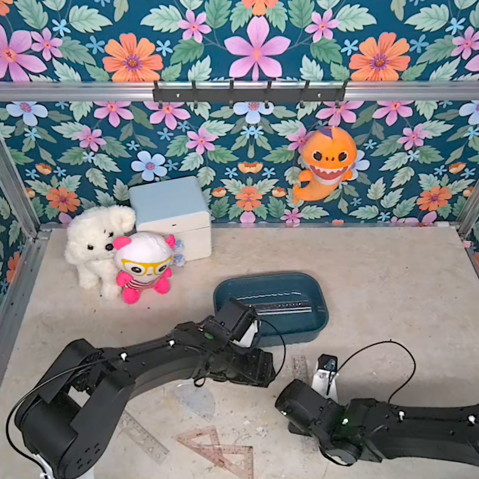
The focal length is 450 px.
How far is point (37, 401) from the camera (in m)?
0.508
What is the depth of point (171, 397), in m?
0.928
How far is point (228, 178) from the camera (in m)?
1.154
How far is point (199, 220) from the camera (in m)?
1.066
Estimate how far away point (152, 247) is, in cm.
95.7
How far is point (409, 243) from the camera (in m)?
1.189
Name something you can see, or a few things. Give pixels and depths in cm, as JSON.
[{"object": "pink white plush doll", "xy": [145, 259], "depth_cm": 95.4}, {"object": "orange shark plush toy", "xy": [329, 153], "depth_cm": 98.3}, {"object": "pink small triangle square", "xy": [239, 460], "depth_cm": 84.7}, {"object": "white fluffy plush dog", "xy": [91, 233], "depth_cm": 94.9}, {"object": "white blue storage box", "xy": [178, 207], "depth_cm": 104.3}, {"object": "pink triangle set square", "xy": [213, 450], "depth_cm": 85.7}]
